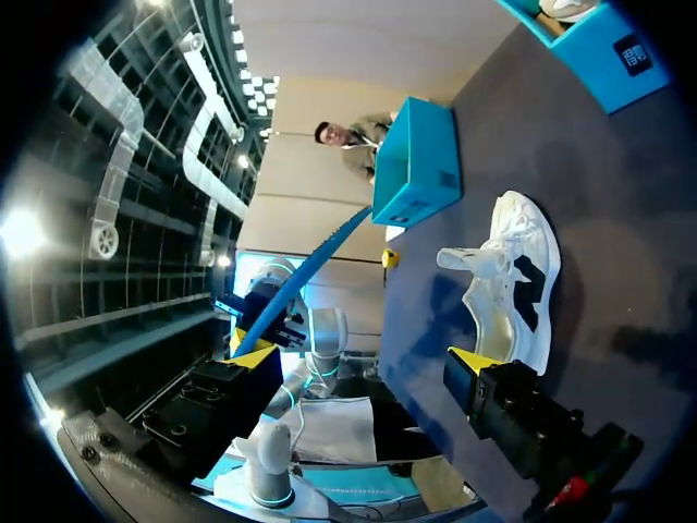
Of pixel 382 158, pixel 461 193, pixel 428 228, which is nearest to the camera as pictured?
pixel 461 193

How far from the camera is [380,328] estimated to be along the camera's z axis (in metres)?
2.231

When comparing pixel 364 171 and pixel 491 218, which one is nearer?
pixel 491 218

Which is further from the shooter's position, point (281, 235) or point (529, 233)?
point (281, 235)

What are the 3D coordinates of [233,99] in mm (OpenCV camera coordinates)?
(-3580, -4626, 4265)

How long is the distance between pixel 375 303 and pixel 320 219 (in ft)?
3.194

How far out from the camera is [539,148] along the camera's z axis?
0.838 ft

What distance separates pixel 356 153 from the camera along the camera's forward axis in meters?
1.712

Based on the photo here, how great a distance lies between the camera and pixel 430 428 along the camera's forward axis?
19.36 inches

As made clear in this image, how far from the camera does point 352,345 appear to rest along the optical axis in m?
2.227

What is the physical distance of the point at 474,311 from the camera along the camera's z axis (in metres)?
0.288

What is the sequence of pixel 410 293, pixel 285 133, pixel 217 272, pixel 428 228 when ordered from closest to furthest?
pixel 428 228
pixel 410 293
pixel 285 133
pixel 217 272

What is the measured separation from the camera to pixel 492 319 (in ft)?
0.951

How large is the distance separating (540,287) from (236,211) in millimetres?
7477

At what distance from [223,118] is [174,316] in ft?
17.818

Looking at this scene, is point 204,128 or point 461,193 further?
point 204,128

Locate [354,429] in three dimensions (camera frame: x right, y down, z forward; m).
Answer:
(-0.043, 0.754, 0.875)

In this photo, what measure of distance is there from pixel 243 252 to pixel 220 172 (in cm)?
537.0

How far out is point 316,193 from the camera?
224.9 cm

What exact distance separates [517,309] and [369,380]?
2176 millimetres

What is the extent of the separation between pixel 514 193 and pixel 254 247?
2.066m

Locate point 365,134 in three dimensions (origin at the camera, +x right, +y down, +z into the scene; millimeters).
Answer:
(13, -1079, 1636)

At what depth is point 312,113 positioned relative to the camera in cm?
201.1
